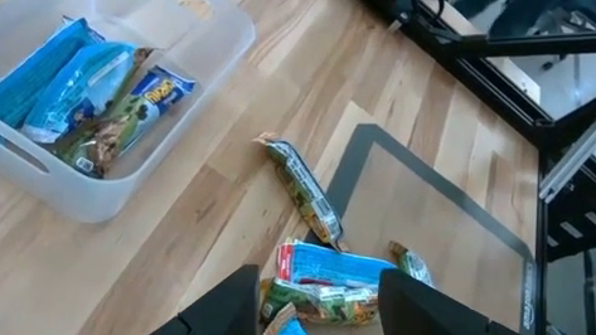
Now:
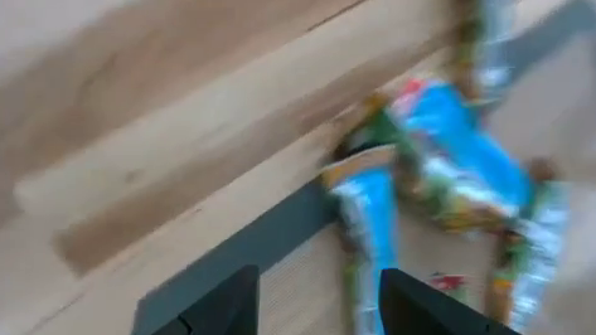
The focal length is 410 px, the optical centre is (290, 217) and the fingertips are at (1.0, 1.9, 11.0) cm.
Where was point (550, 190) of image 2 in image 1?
[409, 259]
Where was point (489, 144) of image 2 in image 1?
[351, 257]
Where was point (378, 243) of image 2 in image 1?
out of view
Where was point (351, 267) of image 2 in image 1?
out of view
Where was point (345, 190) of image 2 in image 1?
out of view
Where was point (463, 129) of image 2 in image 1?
[329, 260]
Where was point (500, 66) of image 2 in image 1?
[329, 211]
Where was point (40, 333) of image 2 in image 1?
out of view
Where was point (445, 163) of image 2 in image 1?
[330, 288]
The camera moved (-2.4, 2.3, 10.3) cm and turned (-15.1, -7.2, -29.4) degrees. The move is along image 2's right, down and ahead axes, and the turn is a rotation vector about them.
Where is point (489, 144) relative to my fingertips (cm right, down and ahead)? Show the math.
Same point in image 1: (351, 257)
Lens distortion: small
Corrected for the turn = (351, 257) rotated by (15.1, 7.2, 29.4) degrees = (402, 191)
Parallax in x = 402 - 489 = -87 px
Pixels from centre = 402 - 290 = 112 px
Depth = (focal length * move right - pixels from centre * move ahead) / parallax = (410 * (-2.4) - 112 * 10.3) / (-87) = (-984 - 1153.6) / (-87) = -2137.6 / (-87) = 24.6 cm
Right of the camera = (x - centre x) * depth / focal length = (489 - 290) * 24.6 / 410 = 11.9 cm
Down from the camera = (y - centre y) * depth / focal length = (144 - 217) * 24.6 / 410 = -4.4 cm
Offset = (right, down, depth) - fingertips = (11.9, -4.4, 24.6) - (1.0, 1.9, 11.0) = (10.9, -6.3, 13.6) cm
Between the fingers? no
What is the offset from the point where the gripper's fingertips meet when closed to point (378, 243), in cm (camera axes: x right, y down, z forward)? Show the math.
Same point in image 1: out of view, so can't triangulate
Depth ≈ 19.9 cm
Right of the camera = (x - centre x) * depth / focal length = (378 - 290) * 19.9 / 410 = 4.3 cm
Down from the camera = (y - centre y) * depth / focal length = (243 - 217) * 19.9 / 410 = 1.3 cm
Offset = (right, down, depth) - fingertips = (4.3, 1.3, 19.9) - (1.0, 1.9, 11.0) = (3.3, -0.6, 8.9) cm
Between the fingers? no
